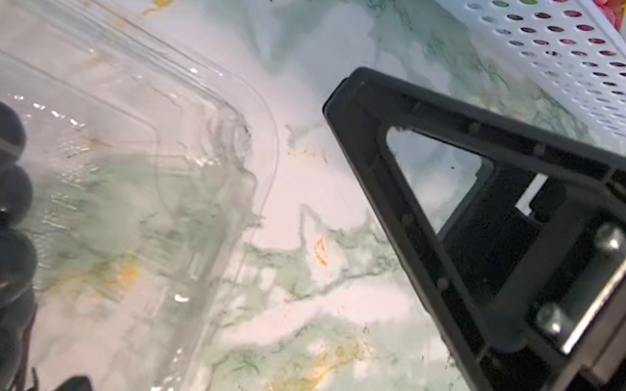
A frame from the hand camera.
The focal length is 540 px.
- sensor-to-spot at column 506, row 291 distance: 13cm
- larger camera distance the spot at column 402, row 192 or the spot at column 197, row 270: the spot at column 197, row 270
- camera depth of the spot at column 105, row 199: 18cm
